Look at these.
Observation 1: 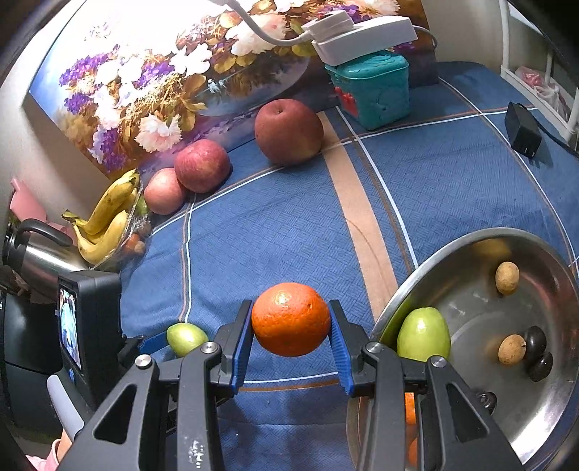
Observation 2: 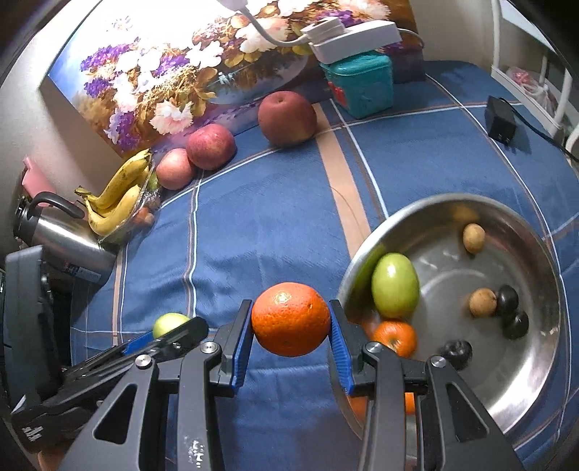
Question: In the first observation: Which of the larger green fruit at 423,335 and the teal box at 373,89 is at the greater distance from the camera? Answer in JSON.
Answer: {"result": "teal box"}

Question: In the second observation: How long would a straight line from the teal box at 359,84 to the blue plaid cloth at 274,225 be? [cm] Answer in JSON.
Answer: {"result_cm": 20.4}

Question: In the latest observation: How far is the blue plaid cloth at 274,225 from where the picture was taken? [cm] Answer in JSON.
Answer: {"result_cm": 24.0}

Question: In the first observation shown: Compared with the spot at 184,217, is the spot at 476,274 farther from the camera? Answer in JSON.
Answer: {"result": false}

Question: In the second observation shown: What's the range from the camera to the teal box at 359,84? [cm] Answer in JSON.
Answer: {"result_cm": 20.6}

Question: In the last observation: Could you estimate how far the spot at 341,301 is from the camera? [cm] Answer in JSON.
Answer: {"result_cm": 16.0}

